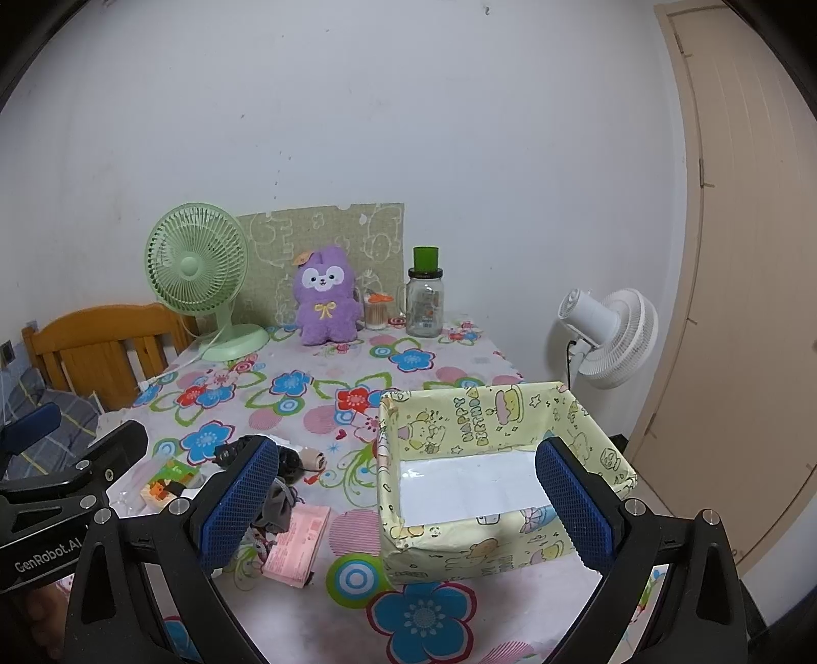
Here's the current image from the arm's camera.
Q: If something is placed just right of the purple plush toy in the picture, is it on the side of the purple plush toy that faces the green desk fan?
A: No
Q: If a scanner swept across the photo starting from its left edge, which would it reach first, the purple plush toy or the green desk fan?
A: The green desk fan
